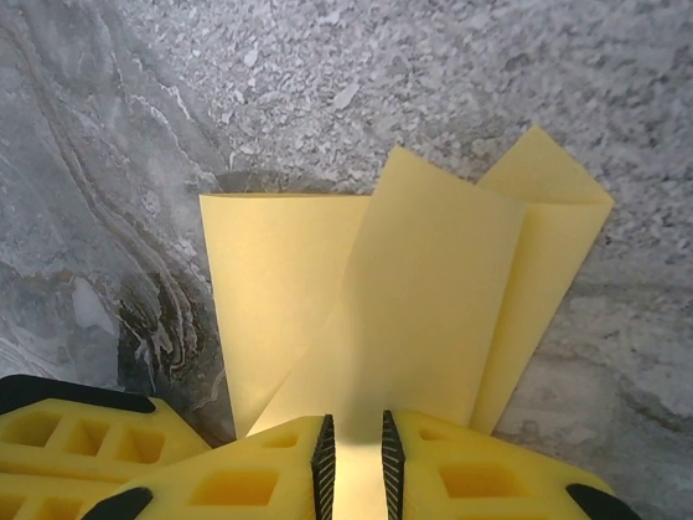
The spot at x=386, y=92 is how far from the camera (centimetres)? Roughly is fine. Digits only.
8

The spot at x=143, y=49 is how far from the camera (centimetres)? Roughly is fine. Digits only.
11

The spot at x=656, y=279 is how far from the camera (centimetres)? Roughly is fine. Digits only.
6

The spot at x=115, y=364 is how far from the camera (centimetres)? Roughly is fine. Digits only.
15

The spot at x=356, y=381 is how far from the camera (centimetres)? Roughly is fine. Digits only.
10

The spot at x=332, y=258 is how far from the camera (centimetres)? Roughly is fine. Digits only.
9

